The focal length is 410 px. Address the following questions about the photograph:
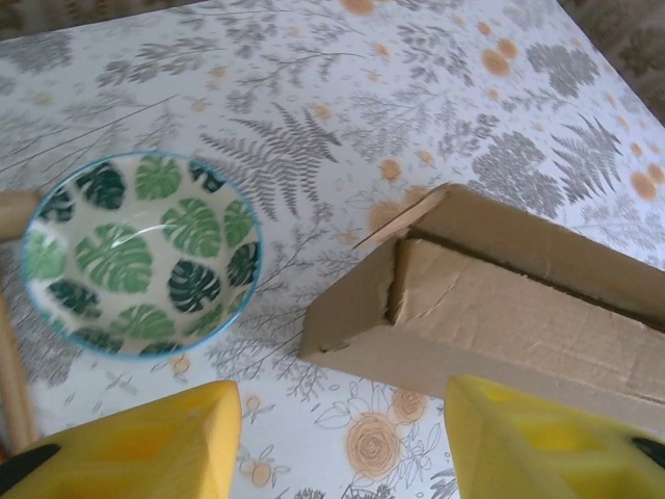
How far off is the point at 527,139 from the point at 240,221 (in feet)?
1.167

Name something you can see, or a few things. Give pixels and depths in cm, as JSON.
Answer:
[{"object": "leaf-patterned bowl", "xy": [140, 255], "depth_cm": 26.3}]

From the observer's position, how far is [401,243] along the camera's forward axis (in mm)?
172

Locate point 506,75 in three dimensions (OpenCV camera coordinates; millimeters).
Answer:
(205, -210, 484)

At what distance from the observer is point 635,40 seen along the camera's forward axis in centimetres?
58.7

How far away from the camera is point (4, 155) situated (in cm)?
26.8

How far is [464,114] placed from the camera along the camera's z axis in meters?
0.433

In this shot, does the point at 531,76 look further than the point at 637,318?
Yes

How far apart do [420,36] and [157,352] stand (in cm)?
42.9

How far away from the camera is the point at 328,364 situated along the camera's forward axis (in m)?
0.273

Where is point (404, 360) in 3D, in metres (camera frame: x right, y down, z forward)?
(0.035, 0.057, 0.208)

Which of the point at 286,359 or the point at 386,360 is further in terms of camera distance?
the point at 286,359

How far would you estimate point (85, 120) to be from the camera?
29.5 cm

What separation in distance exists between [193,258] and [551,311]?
0.707 feet

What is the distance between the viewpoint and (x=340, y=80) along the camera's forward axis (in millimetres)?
391

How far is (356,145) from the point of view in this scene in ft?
1.213

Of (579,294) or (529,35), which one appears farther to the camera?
(529,35)

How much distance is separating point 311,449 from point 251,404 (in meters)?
0.049
